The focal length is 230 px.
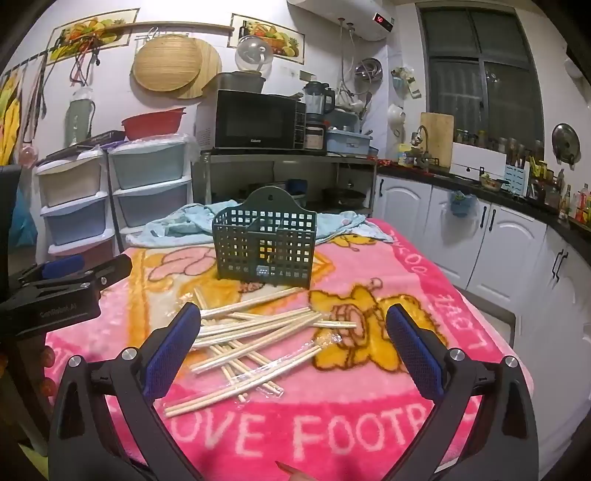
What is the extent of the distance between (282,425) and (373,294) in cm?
27.6

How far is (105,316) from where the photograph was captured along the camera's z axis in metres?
0.26

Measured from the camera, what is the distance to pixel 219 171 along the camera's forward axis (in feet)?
3.98

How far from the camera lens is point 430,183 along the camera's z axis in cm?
119.7

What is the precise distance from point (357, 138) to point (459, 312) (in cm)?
131.8

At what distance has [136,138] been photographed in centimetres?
66.9

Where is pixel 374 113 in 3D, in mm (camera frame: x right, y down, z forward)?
(688, -1101, 1615)

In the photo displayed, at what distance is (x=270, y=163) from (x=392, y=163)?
2.710 feet

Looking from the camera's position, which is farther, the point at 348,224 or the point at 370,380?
the point at 348,224

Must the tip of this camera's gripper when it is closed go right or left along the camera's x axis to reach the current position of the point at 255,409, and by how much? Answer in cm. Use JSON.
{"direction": "left", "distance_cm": 3.9}

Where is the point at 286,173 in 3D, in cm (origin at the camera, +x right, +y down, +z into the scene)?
(-4.4, -46.9, 149.4)

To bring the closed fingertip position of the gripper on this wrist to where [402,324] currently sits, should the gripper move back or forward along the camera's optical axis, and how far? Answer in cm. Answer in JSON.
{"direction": "back", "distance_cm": 3.6}

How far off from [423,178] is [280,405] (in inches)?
57.18

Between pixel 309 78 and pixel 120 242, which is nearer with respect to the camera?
pixel 120 242

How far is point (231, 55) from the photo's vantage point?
963 millimetres

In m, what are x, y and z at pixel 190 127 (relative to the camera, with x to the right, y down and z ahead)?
(-0.548, -0.613, 1.007)

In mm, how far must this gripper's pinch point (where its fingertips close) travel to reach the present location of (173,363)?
75

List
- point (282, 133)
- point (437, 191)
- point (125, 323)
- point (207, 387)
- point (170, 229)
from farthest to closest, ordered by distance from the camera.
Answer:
point (437, 191) > point (282, 133) > point (170, 229) > point (125, 323) > point (207, 387)

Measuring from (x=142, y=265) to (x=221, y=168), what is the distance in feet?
3.04

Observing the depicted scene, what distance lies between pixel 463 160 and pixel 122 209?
222.3cm

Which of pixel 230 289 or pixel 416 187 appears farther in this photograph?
pixel 416 187

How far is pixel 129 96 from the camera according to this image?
73.3 centimetres

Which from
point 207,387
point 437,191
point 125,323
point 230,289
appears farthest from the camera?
point 437,191

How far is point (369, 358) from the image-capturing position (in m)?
0.25

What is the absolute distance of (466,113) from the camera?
4.269 ft

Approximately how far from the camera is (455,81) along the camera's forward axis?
1267mm

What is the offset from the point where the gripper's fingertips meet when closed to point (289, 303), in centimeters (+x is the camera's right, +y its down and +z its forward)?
(-0.7, 6.0, 22.5)
